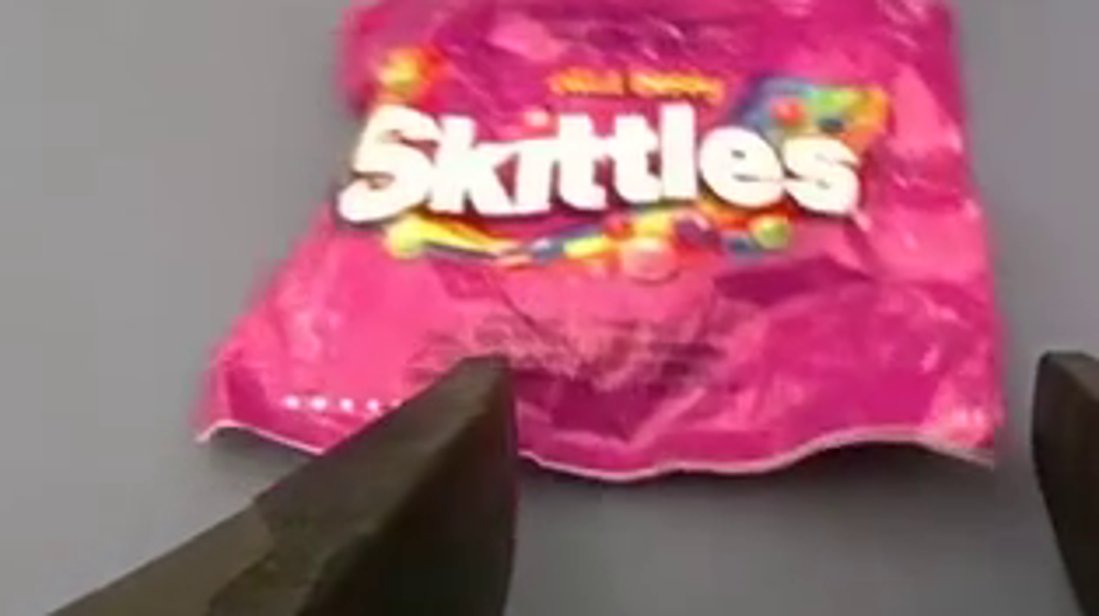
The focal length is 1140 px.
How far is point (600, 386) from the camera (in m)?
0.111
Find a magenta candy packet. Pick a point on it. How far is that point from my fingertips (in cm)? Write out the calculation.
Where the fingertips would meet: at (771, 426), depth ≈ 11.0 cm
Magenta candy packet: at (652, 201), depth ≈ 12.2 cm
Forward = object depth - fingertip depth = 12.2 - 11.0 = 1.2 cm
Right of the fingertips ≈ -1.2 cm
Down from the fingertips ≈ -2.2 cm
Straight-line distance = √(forward² + right² + down²) = √(1.2² + (-1.2)² + (-2.2)²) = 2.8 cm
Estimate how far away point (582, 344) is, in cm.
11.3
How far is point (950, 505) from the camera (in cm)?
10.7
